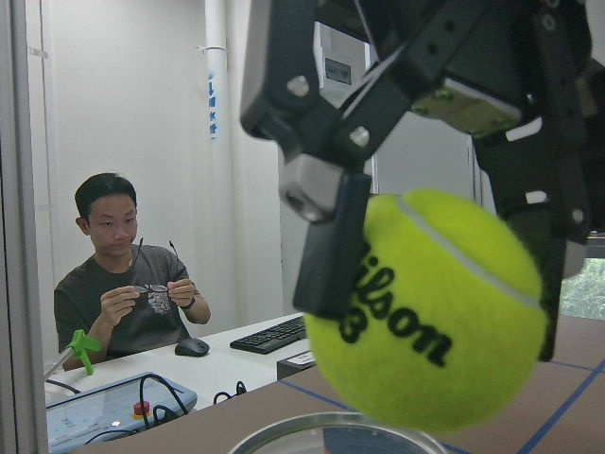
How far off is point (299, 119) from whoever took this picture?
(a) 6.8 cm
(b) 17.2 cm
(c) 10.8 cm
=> c
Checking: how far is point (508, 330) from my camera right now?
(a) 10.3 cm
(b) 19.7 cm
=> a
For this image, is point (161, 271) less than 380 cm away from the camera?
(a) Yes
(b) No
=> a
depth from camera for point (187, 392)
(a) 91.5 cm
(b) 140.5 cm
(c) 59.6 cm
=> a
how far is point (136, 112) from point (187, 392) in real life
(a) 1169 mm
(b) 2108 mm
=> b
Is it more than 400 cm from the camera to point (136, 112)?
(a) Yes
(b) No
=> b
